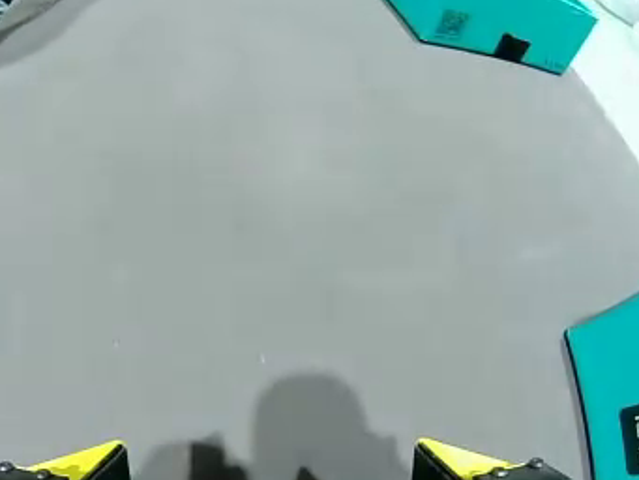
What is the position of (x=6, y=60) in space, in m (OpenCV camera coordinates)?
(-0.394, -0.263, 0.366)

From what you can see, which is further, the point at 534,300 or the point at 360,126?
the point at 360,126

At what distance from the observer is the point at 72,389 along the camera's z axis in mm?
209

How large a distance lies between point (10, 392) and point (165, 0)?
20.36 inches

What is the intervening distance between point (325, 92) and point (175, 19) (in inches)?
9.14

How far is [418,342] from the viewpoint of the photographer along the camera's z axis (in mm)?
271

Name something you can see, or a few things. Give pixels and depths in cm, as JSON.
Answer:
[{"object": "broad dark table", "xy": [227, 156], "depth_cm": 32.4}]

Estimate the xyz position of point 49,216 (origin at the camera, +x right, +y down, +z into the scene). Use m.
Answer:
(-0.215, -0.027, 0.268)

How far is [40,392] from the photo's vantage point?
0.663 ft

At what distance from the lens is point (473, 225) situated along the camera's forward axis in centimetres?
33.4

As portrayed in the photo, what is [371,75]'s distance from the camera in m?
0.419

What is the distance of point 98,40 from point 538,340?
1.872 feet

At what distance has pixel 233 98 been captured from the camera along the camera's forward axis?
14.26 inches

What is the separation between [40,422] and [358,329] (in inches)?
9.03

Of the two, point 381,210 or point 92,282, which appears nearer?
point 92,282

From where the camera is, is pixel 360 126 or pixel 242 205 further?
pixel 360 126

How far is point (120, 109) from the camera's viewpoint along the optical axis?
33.7 centimetres

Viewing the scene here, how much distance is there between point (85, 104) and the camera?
336 mm
